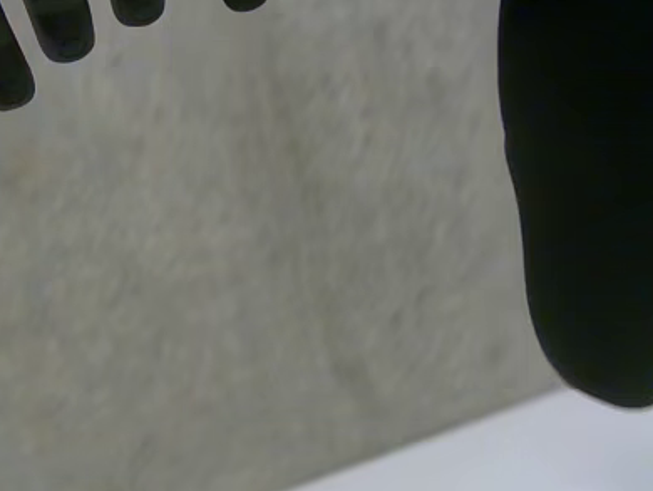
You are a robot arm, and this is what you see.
Depth estimate for the spot at pixel column 444, row 466, please. -> 704 millimeters
The spot at pixel column 489, row 485 — depth? -> 652 millimeters
What distance is the spot at pixel column 337, row 245 from the camera at? -> 729 millimeters
How far into the scene is the spot at pixel column 134, row 371, counting from the camera? -> 661 millimeters
depth from camera for the spot at pixel column 106, row 332 -> 649 millimeters
For this image, determine the depth of the spot at pixel column 253, row 166. -> 692 millimeters
